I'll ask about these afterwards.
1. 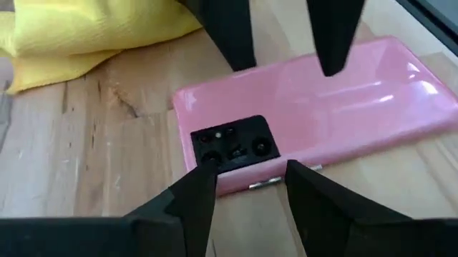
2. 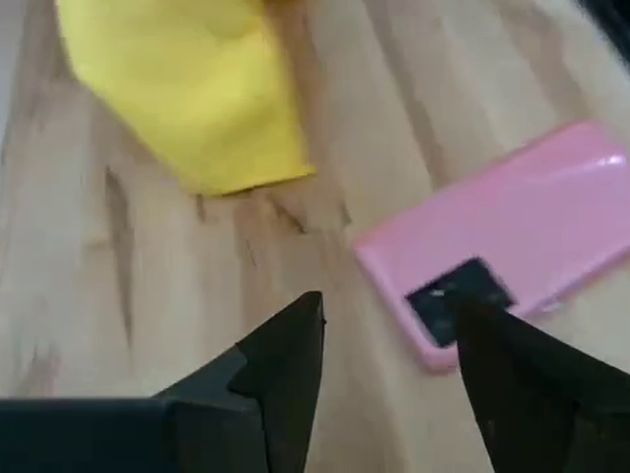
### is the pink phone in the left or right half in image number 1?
right

